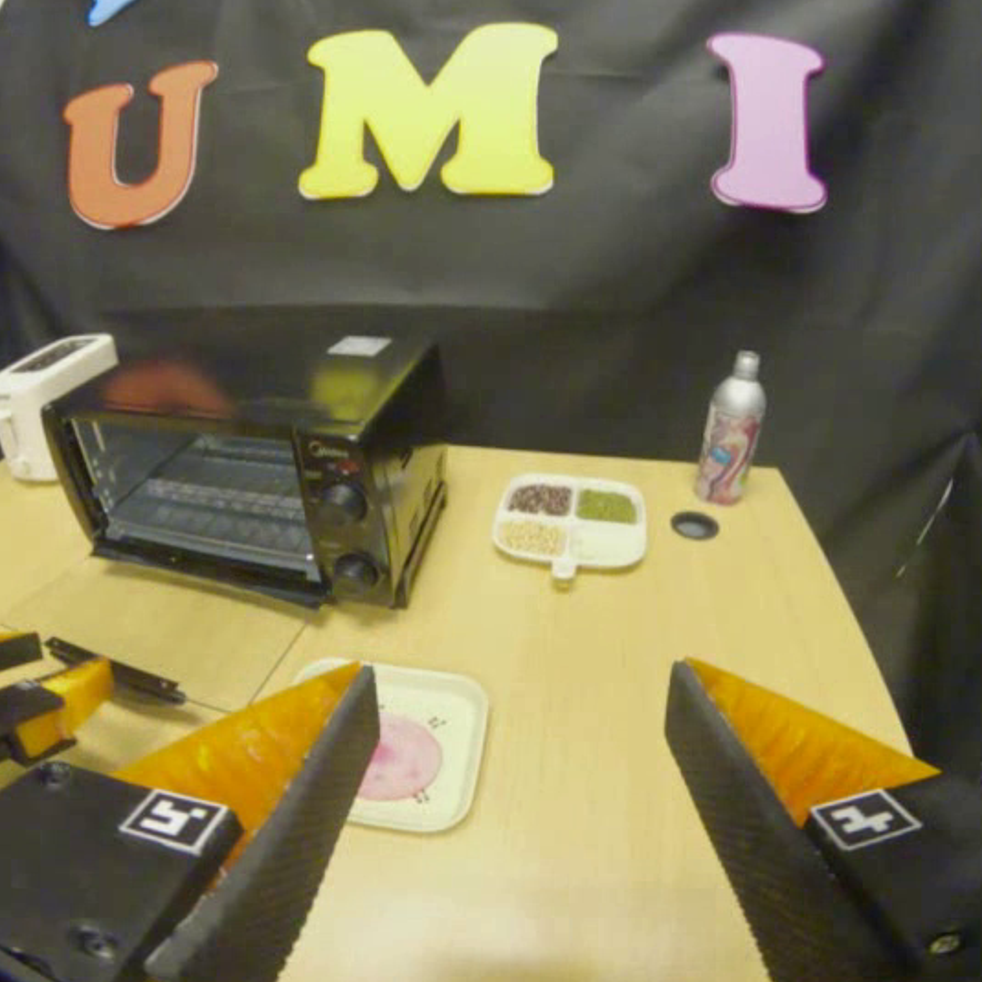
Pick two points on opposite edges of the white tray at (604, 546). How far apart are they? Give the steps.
Real span ≈ 16.4 cm
Edge pixels: (495, 520), (647, 537)
Apparent span = √((647 - 495)² + (537 - 520)²) = 153 px
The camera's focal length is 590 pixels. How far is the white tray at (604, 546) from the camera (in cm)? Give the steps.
Depth = focal length × real span / apparent span = 590 × 16.4 / 153 = 63.2 cm
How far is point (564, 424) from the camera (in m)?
0.88
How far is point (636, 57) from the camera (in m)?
0.61
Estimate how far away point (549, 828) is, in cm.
31.0
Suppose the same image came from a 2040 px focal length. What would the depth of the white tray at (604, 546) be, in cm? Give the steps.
Depth = focal length × real span / apparent span = 2040 × 16.4 / 153 = 218.7 cm
